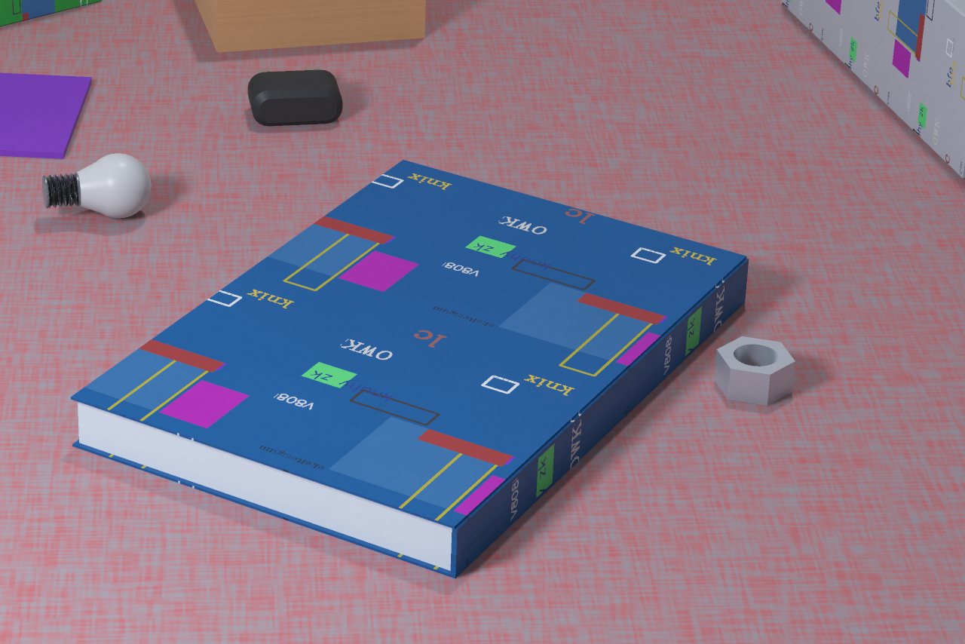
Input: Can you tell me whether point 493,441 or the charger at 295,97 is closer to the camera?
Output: point 493,441
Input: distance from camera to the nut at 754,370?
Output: approximately 109 centimetres
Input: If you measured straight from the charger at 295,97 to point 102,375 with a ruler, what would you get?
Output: approximately 26 centimetres
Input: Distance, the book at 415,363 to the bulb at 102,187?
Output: approximately 19 centimetres
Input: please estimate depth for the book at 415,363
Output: approximately 107 centimetres
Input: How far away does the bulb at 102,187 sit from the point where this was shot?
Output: approximately 119 centimetres
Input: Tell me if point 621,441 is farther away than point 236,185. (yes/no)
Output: no
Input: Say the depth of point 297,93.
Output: approximately 128 centimetres
